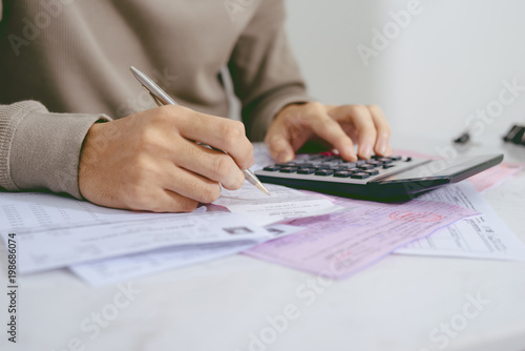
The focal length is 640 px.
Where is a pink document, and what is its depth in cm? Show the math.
Location: (356, 235)
Endpoints: (245, 252), (476, 212)
Apparent size = √((476 - 245)² + (252 - 212)²) = 234 px
Actual size ≈ 14.5 cm
Distance from the camera = focal length · actual size / apparent size = 640 · 14.5 / 234 = 39.7 cm
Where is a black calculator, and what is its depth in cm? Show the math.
Location: (375, 173)
Endpoints: (257, 176), (501, 161)
Apparent size = √((501 - 257)² + (176 - 161)²) = 244 px
Actual size ≈ 19.0 cm
Distance from the camera = focal length · actual size / apparent size = 640 · 19.0 / 244 = 49.8 cm
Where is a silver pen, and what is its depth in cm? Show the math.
Location: (169, 101)
Endpoints: (129, 67), (269, 193)
Apparent size = √((269 - 129)² + (193 - 67)²) = 188 px
Actual size ≈ 13.9 cm
Distance from the camera = focal length · actual size / apparent size = 640 · 13.9 / 188 = 47.3 cm
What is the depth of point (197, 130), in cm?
43.4
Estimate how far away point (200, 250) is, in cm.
37.2
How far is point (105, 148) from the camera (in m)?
0.45
